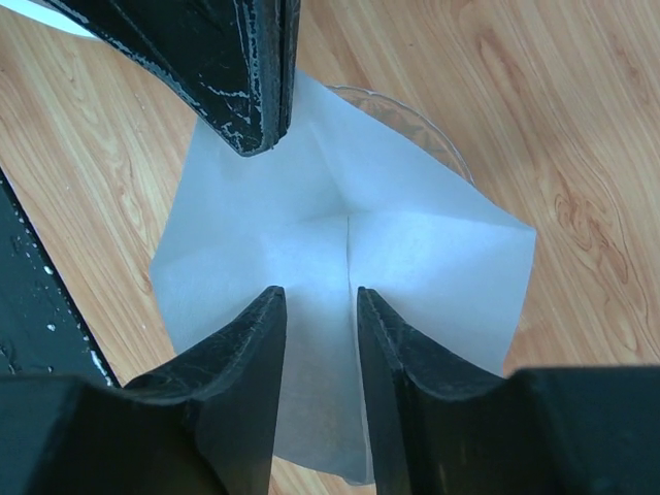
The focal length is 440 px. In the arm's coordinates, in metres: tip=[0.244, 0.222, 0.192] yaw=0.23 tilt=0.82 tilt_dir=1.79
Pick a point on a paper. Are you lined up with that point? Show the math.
Paper: pixel (337, 213)
Going straight down, the gripper lands at: (307, 298)
Offset right in the image ≈ 0.011 m
Offset up in the image ≈ 0.028 m
Image right, in the arm's axes = (cos(yaw), sin(yaw)) = (cos(0.23), sin(0.23)) = (0.974, 0.228)
Image up, in the arm's axes = (-sin(yaw), cos(yaw)) = (-0.228, 0.974)
Move = offset right × image right + offset up × image up = 0.011 × (0.974, 0.228) + 0.028 × (-0.228, 0.974) = (0.004, 0.030) m
New position = tip + move = (0.244, 0.222) + (0.004, 0.030) = (0.248, 0.252) m
Distance to move = √(0.004² + 0.030²) = 0.030 m
Lined up (within 0.02 m)? 0.030 ≥ 0.02, so no
